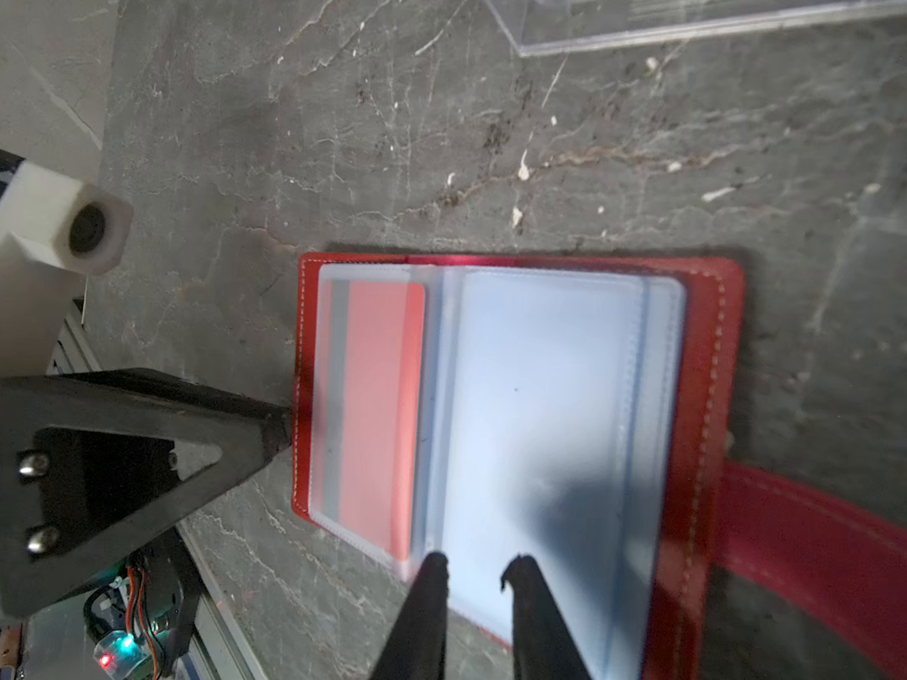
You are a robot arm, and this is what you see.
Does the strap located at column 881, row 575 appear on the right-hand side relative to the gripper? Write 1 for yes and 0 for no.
1
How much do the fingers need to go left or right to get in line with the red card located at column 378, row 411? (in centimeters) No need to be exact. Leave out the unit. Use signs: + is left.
+3
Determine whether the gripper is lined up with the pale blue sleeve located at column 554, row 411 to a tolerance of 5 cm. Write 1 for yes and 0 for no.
1
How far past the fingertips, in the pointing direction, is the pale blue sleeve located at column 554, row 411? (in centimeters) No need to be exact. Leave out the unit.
3
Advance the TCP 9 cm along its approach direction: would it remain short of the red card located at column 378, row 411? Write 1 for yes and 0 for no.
0
